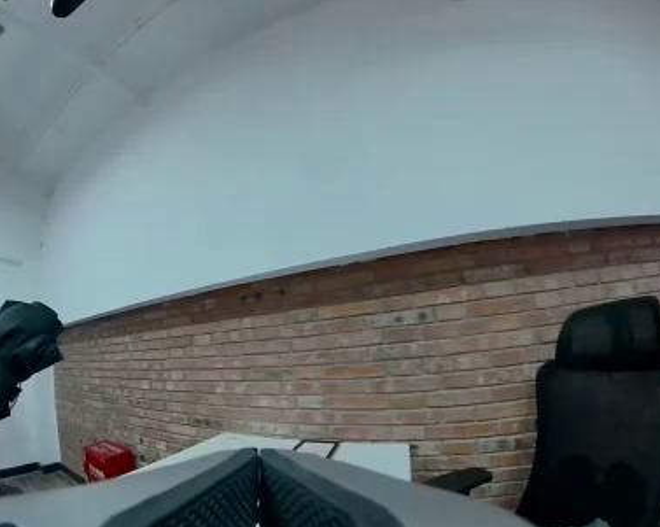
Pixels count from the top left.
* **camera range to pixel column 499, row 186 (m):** 0.838
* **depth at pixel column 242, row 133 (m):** 1.190
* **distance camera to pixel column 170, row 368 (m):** 1.119
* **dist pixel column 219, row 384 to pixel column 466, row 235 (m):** 1.130
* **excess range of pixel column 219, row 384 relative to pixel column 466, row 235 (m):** 0.193
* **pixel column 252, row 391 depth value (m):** 0.986
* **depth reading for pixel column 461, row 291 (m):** 0.912
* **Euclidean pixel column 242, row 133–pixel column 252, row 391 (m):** 1.189
